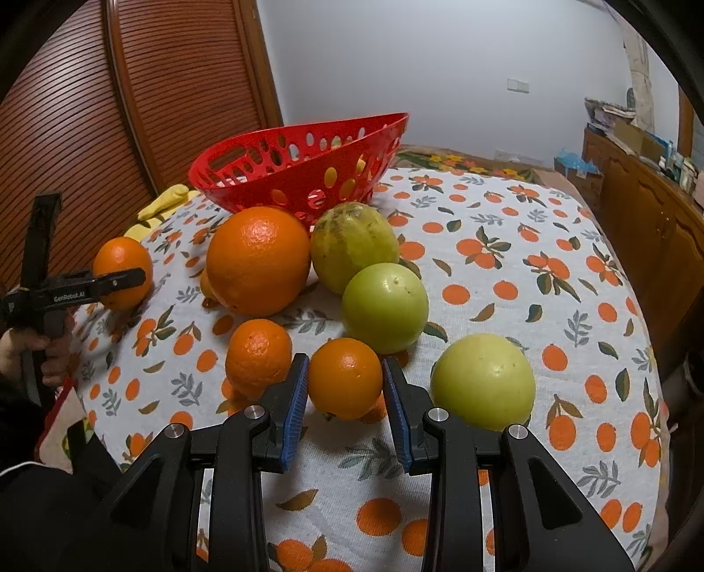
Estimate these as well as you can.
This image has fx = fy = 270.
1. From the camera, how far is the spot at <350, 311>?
5.7 in
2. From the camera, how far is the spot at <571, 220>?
9.1 in
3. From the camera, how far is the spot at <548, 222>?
9.2 in
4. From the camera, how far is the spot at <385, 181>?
13.9 in
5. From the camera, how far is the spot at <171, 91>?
25.6 in
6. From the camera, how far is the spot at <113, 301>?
8.0 in
